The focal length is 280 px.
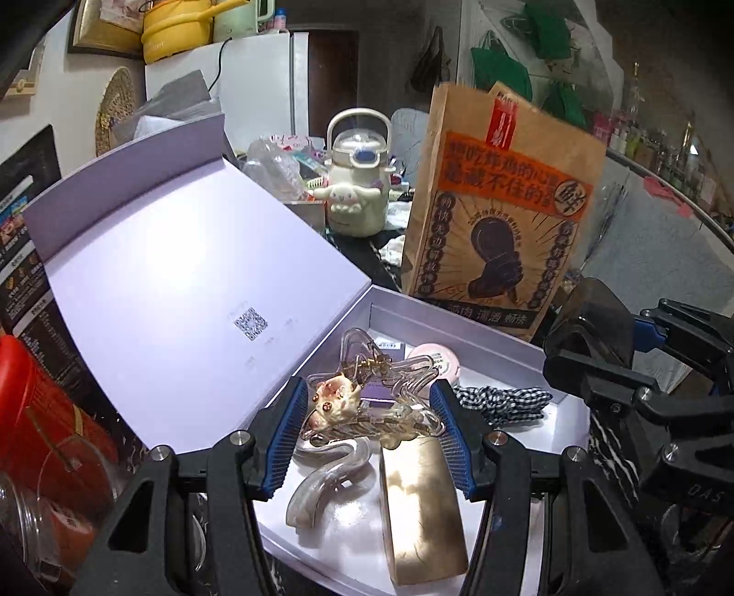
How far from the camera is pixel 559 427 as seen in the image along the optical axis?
19.6cm

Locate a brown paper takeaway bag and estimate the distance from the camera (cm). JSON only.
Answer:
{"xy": [499, 229], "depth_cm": 20.4}

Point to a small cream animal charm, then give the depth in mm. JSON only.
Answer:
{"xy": [332, 404], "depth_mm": 93}

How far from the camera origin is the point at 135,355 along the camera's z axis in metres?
0.134

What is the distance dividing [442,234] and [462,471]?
0.602 feet

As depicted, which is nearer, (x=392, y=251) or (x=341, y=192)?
(x=341, y=192)

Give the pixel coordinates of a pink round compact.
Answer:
(436, 360)

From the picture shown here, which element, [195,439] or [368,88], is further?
[368,88]

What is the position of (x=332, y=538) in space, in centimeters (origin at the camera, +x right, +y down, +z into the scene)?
(-2.3, 15.7, 14.6)

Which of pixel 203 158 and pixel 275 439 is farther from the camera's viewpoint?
pixel 203 158

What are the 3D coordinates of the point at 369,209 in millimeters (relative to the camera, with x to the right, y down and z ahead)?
(4, -140, 376)

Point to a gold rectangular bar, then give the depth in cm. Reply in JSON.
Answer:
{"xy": [422, 504], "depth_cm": 13.6}

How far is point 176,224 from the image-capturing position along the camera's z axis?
7.37 inches

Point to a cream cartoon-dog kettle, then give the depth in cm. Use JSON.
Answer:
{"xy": [353, 183], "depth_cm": 35.5}

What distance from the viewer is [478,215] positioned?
20.1 cm

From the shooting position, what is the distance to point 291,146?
0.635m

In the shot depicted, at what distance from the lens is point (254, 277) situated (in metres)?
0.202

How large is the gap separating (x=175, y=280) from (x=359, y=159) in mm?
277

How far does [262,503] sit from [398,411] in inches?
5.85

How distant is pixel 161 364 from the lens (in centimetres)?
14.1

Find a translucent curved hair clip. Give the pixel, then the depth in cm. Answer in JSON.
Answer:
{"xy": [325, 481], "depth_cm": 14.9}

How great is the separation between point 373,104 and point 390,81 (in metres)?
0.500

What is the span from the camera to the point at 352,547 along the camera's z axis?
0.465 feet
